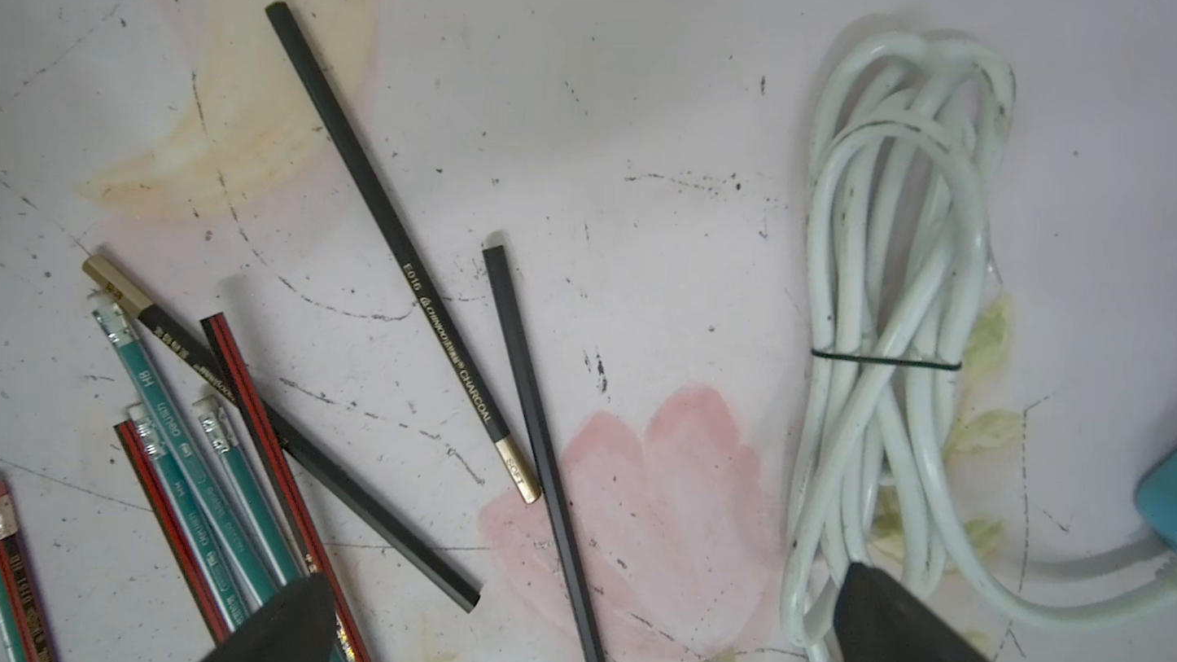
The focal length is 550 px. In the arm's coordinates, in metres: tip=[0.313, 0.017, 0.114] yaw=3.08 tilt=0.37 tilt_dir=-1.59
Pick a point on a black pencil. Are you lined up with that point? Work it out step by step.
Black pencil: at (144, 310)
Going straight down, the gripper lands at: (587, 416)
Error right in the image ~ -0.153 m
Error up in the image ~ 0.036 m
Image right, in the arm's axes = (cos(yaw), sin(yaw)) = (cos(3.08), sin(3.08)) = (-0.998, 0.062)
Image up, in the arm's axes = (-sin(yaw), cos(yaw)) = (-0.062, -0.998)
Move = error right * image right + error up * image up = -0.153 * (-0.998, 0.062) + 0.036 * (-0.062, -0.998) = (0.150, -0.045) m
Target = tip + move = (0.313, 0.017) + (0.150, -0.045) = (0.463, -0.028) m
Length of the move = sqrt(0.150**2 + (-0.045)**2) = 0.157 m
Lined up (within 0.02 m)? 0.157 >= 0.02, so no
